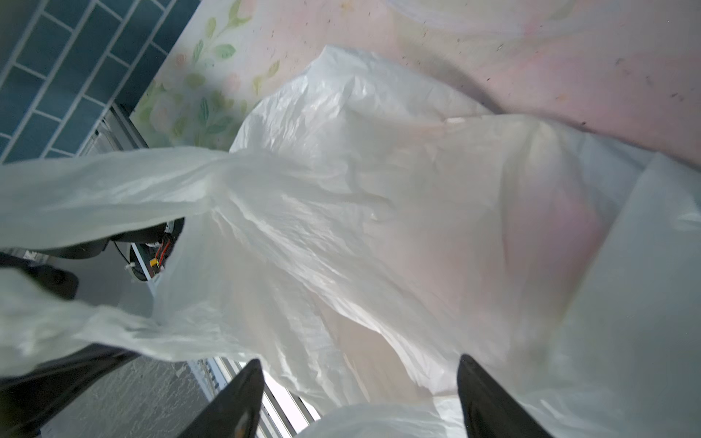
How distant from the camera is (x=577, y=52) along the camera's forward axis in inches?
9.83

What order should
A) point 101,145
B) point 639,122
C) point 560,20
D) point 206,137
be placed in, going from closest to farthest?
point 639,122 → point 560,20 → point 206,137 → point 101,145

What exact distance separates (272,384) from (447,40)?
457mm

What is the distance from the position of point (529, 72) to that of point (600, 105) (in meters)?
0.072

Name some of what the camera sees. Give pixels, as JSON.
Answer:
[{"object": "bag", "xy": [379, 190]}]

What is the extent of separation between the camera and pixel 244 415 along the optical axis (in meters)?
0.078

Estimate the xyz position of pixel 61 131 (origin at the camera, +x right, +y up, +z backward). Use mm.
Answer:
(-587, 180, -492)

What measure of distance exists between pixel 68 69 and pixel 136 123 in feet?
0.397

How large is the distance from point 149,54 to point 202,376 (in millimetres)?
585

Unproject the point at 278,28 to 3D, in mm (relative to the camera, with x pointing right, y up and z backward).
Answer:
(-122, 294, -389)

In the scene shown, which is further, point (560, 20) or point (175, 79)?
point (175, 79)

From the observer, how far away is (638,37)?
235 mm

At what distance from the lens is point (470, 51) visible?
285 millimetres

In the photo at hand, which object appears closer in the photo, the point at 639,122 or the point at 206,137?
the point at 639,122

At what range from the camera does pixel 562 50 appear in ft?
0.835

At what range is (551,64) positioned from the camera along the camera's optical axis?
25.6 centimetres

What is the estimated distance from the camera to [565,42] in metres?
0.254

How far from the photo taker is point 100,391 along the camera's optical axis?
16.85 inches
